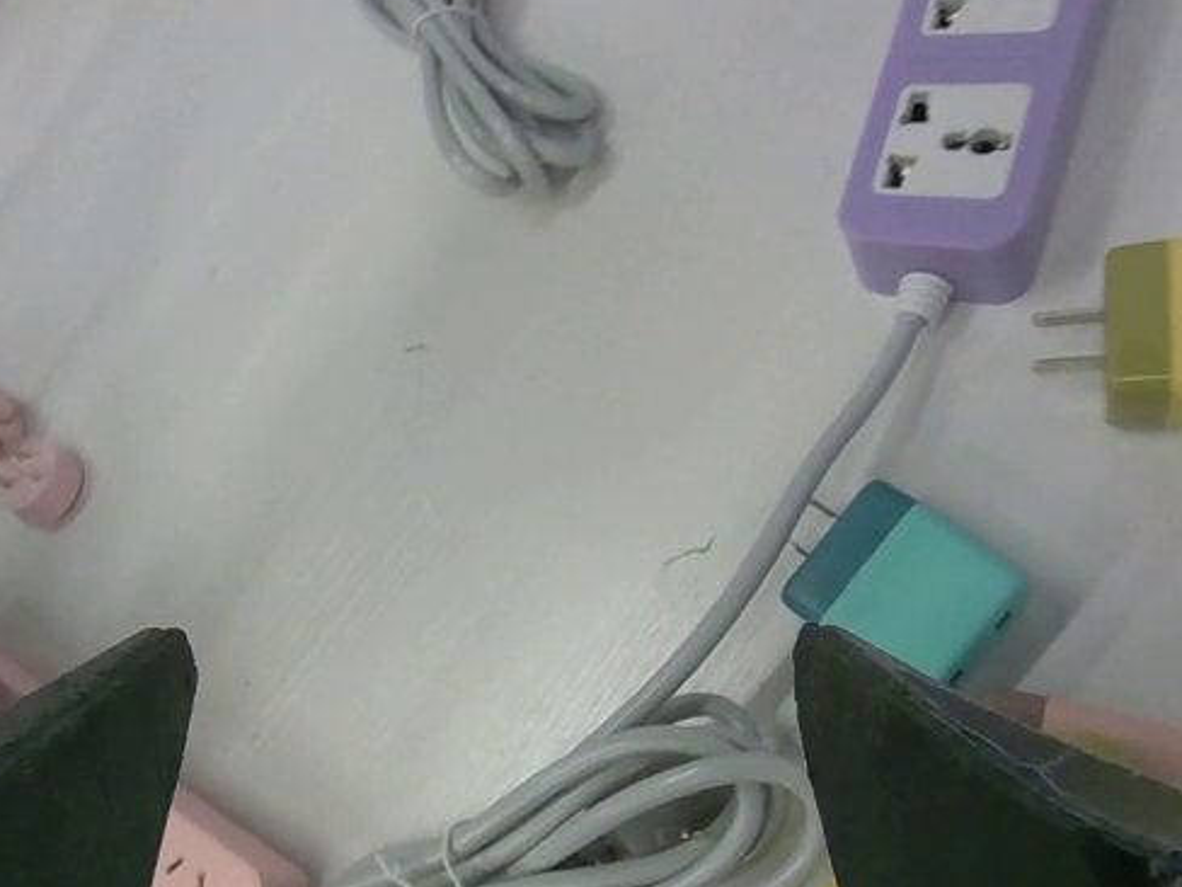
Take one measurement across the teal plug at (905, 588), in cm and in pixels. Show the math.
Actual span ≈ 4.6 cm
Edges: (827, 536), (990, 645)
Span in the image = √((990 − 827)² + (645 − 536)²) = 196 px
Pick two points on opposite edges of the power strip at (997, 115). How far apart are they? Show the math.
Actual span ≈ 5.2 cm
Edges: (879, 81), (1072, 137)
Span in the image = √((1072 − 879)² + (137 − 81)²) = 201 px
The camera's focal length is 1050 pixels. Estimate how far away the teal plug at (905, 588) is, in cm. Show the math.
Distance = focal length × actual span / span in the image = 1050 × 4.6 / 196 = 24.6 cm
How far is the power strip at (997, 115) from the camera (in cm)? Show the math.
Distance = focal length × actual span / span in the image = 1050 × 5.2 / 201 = 27.2 cm
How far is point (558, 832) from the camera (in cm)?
27.0
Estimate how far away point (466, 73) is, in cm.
36.4
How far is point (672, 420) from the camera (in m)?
0.329
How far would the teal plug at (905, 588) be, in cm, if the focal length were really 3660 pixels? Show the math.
Distance = focal length × actual span / span in the image = 3660 × 4.6 / 196 = 85.9 cm
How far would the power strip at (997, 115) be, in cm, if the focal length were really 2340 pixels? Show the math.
Distance = focal length × actual span / span in the image = 2340 × 5.2 / 201 = 60.5 cm
